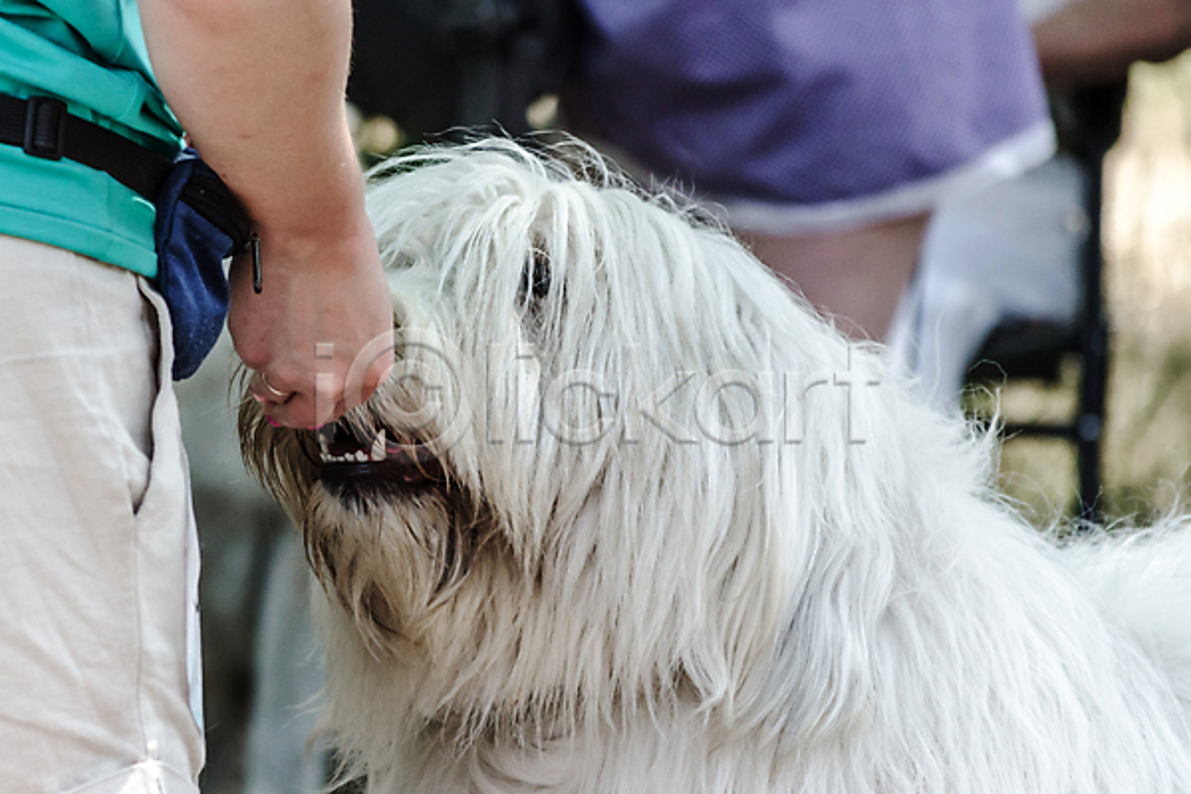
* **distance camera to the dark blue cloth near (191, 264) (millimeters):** 1039
